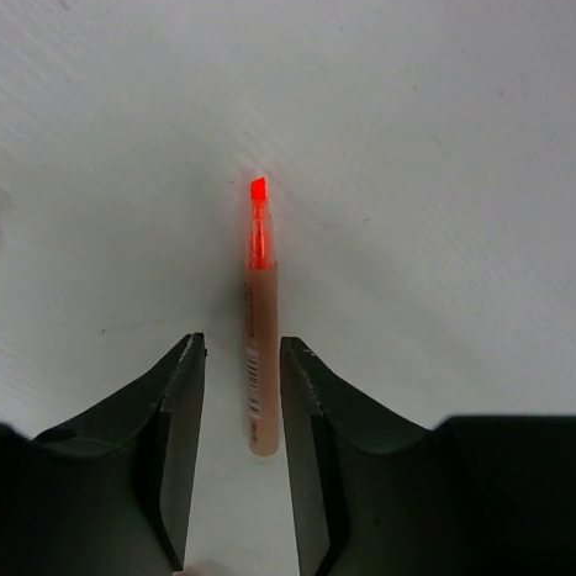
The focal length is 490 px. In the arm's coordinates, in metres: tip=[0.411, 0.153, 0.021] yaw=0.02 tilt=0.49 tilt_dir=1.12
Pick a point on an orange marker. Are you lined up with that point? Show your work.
Orange marker: at (263, 342)
Going straight down, the gripper lands at: (230, 323)
Gap right in the picture ≈ 0.010 m
Gap up in the picture ≈ -0.005 m
Picture right, in the arm's axes = (cos(yaw), sin(yaw)) = (cos(0.02), sin(0.02)) = (1.000, 0.020)
Picture up, in the arm's axes = (-sin(yaw), cos(yaw)) = (-0.020, 1.000)
Move = gap right · picture right + gap up · picture up = 0.010 · (1.000, 0.020) + (-0.005) · (-0.020, 1.000) = (0.010, -0.005) m
Goal = tip + move = (0.411, 0.153) + (0.010, -0.005) = (0.421, 0.148) m
Distance to move = √(0.010² + (-0.005)²) = 0.011 m
Lined up (within 0.02 m)? 0.011 < 0.02, so yes
